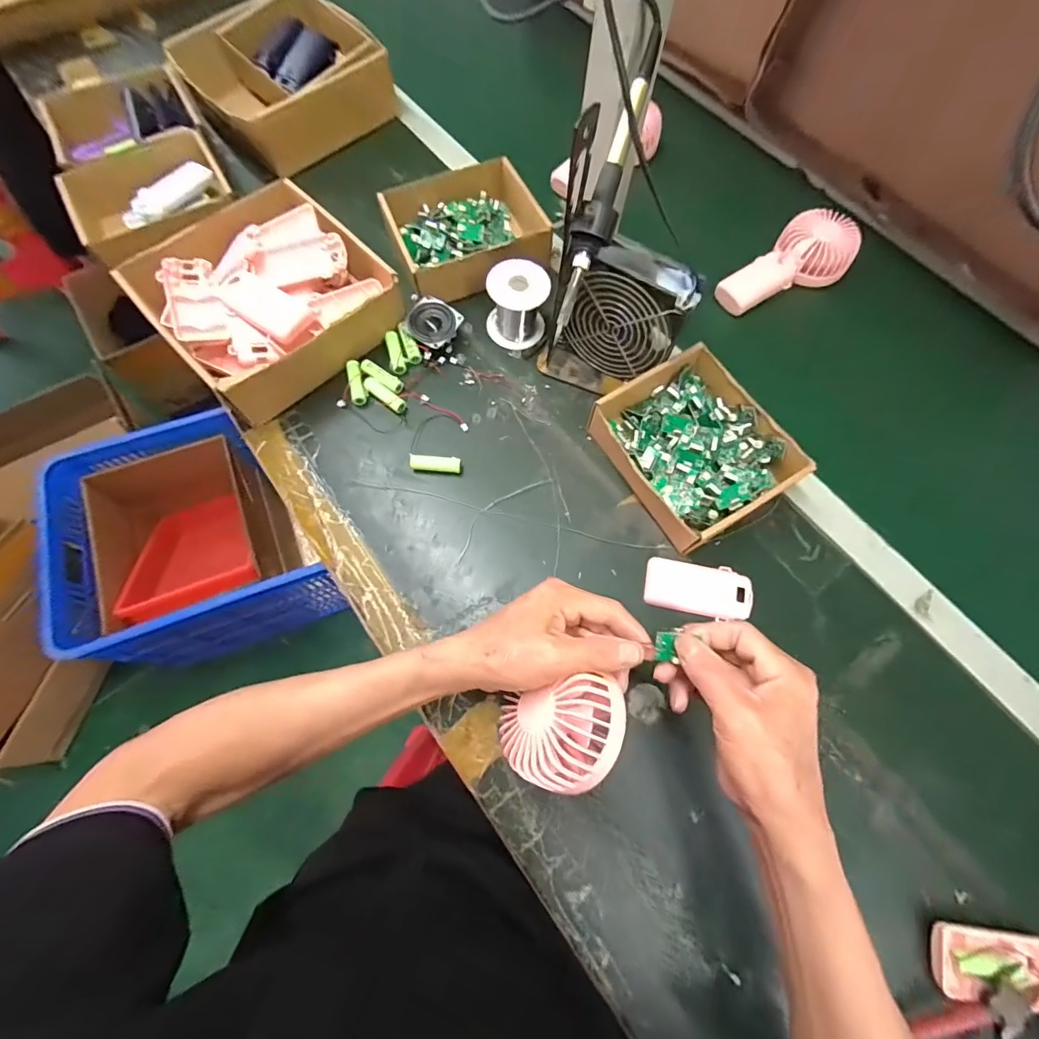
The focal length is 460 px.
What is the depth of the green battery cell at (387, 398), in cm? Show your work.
Opposite edges: (363, 380), (405, 411)
Actual span ≈ 5.6 cm
Span in the image = √((405 - 363)² + (411 - 380)²) = 52 px
Distance from the camera = focal length × actual span / span in the image = 460 × 5.6 / 52 = 49.5 cm
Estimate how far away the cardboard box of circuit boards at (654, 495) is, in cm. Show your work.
Opposite edges: (641, 374), (751, 518)
Actual span ≈ 17.8 cm
Span in the image = √((751 - 641)² + (518 - 374)²) = 181 px
Distance from the camera = focal length × actual span / span in the image = 460 × 17.8 / 181 = 45.2 cm
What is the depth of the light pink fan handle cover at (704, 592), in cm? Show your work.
Opposite edges: (644, 582), (753, 599)
Actual span ≈ 10.3 cm
Span in the image = √((753 - 644)² + (599 - 582)²) = 110 px
Distance from the camera = focal length × actual span / span in the image = 460 × 10.3 / 110 = 43.1 cm
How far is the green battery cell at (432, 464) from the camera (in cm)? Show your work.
Opposite edges: (408, 462), (462, 466)
Actual span ≈ 5.5 cm
Span in the image = √((462 - 408)² + (466 - 462)²) = 54 px
Distance from the camera = focal length × actual span / span in the image = 460 × 5.5 / 54 = 46.9 cm
